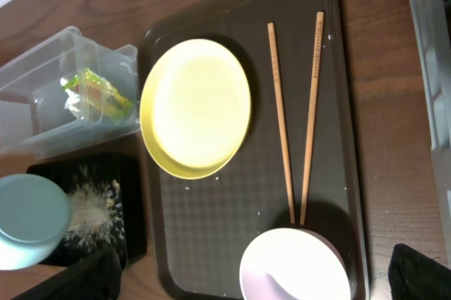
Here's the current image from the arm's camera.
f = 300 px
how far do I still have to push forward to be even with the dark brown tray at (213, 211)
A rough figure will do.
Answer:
approx. 0.27 m
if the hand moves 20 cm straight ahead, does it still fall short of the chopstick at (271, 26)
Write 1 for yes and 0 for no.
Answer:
1
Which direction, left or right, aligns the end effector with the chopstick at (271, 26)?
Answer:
right
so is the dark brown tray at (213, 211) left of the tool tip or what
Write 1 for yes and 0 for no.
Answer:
1
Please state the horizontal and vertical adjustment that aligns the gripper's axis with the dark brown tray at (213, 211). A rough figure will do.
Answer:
left by 0.05 m; down by 0.16 m
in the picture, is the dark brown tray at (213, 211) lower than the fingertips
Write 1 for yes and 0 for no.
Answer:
0
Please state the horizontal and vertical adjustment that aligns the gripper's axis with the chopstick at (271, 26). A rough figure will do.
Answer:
right by 0.02 m; up by 0.07 m
